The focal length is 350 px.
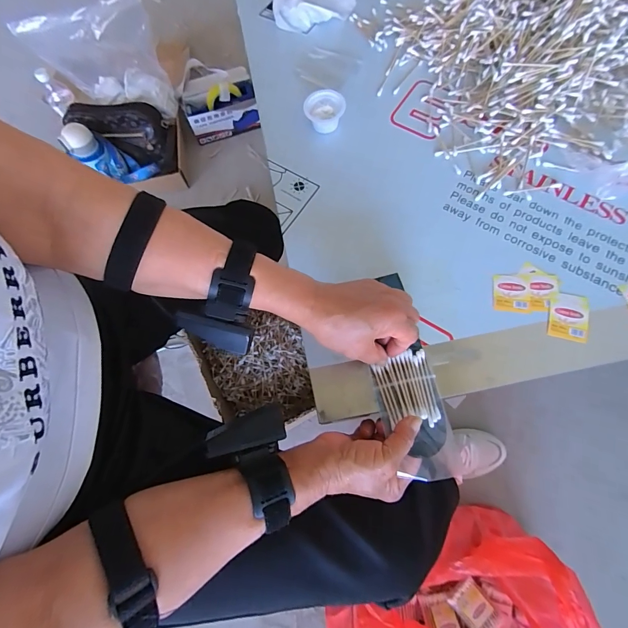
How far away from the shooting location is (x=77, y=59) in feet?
2.728

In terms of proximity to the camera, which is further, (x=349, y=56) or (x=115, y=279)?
(x=349, y=56)

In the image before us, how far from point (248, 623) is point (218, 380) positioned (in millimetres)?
468

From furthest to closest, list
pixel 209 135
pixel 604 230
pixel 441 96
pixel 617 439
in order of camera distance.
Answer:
1. pixel 209 135
2. pixel 617 439
3. pixel 441 96
4. pixel 604 230

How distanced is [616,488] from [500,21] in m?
0.883

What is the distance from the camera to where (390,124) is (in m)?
0.478

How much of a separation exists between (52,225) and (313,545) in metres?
0.326

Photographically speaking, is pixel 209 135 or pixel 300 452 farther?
pixel 209 135

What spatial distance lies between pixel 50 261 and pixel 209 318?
125 mm

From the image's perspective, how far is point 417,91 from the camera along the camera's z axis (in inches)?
19.22

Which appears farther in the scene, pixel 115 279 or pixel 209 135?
pixel 209 135

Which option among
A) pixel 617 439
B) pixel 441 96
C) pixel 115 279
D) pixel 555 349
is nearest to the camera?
pixel 115 279

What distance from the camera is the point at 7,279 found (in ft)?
0.612

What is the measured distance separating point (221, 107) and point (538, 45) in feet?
2.587

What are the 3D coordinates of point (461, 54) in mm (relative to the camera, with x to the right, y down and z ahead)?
(200, -353, 475)

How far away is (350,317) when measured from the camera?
1.011 ft

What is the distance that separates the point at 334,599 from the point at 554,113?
590mm

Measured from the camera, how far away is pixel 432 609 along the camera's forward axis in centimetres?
56.1

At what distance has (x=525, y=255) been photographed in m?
0.407

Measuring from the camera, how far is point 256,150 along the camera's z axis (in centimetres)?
104.1

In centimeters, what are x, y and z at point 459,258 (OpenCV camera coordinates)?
(17.0, -6.5, 40.9)

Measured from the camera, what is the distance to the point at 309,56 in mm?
514

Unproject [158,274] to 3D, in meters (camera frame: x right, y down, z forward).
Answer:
(-0.123, -0.031, 0.277)
